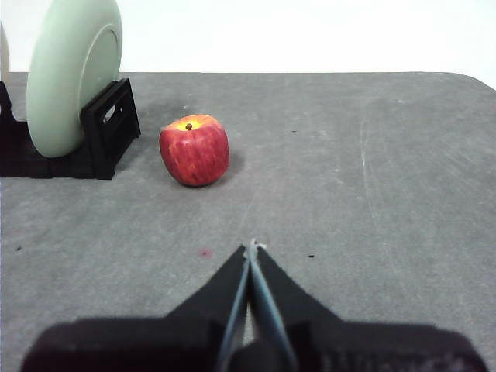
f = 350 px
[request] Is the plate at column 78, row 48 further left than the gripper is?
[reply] Yes.
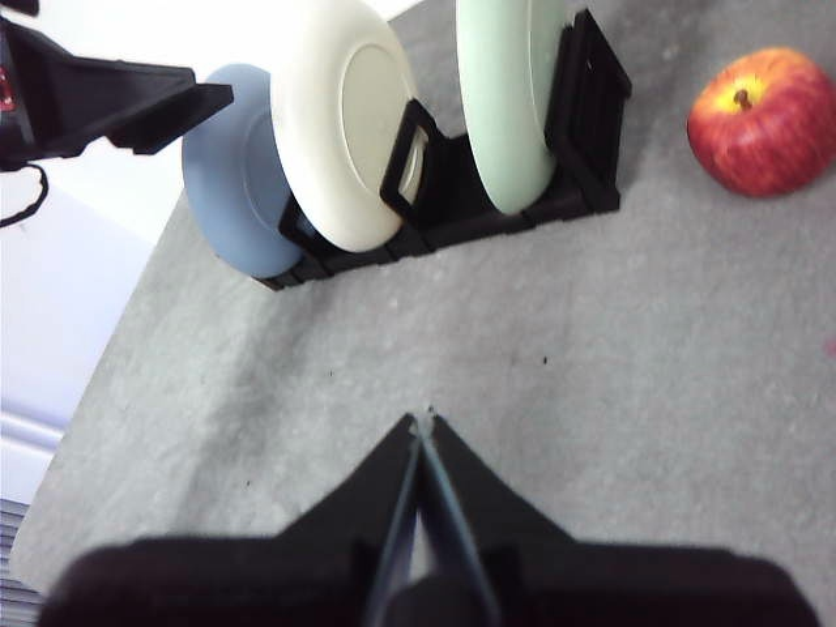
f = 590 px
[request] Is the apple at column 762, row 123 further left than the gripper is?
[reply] No.
